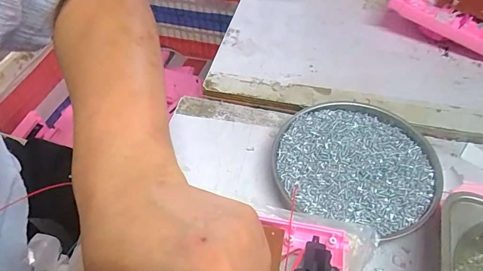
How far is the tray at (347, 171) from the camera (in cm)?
31.1
